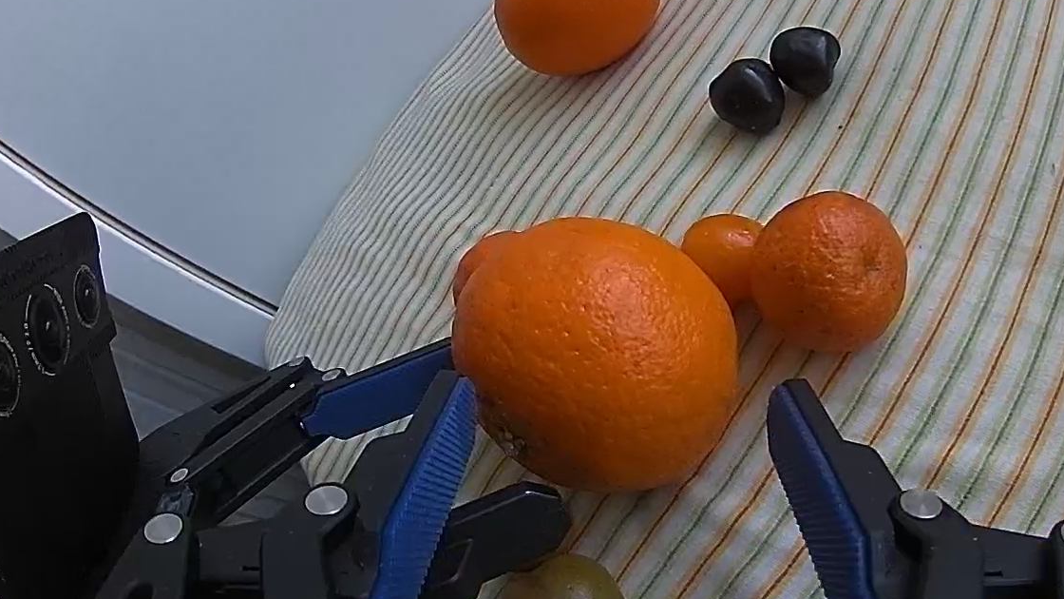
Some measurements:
Q1. From where this photo was taken, how far away is the orange at pixel (598, 347)?
A1. Depth: 4.3 inches.

Q2. Give your best guess for how wide the orange at pixel (598, 347) is.
A2. That'd be about 2.4 inches.

